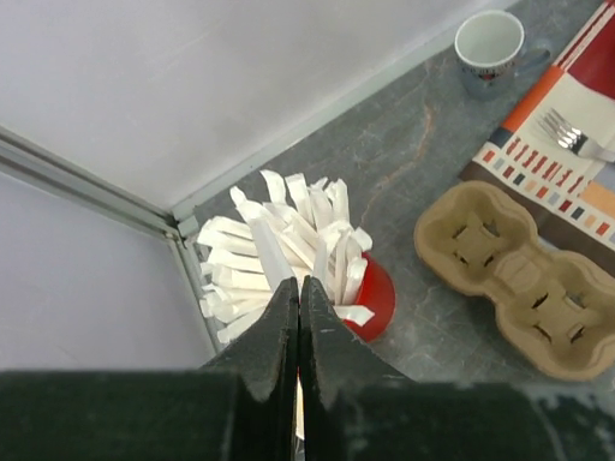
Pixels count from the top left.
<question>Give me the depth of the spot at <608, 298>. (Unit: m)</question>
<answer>About 0.425 m</answer>
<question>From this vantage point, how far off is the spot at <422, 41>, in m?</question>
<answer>About 0.622 m</answer>
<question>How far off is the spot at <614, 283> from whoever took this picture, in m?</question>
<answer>About 0.419 m</answer>
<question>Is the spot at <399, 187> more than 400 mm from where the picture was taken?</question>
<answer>Yes</answer>
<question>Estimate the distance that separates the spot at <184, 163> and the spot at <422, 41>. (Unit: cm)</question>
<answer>About 35.7 cm</answer>
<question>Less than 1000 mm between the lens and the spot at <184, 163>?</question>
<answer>Yes</answer>
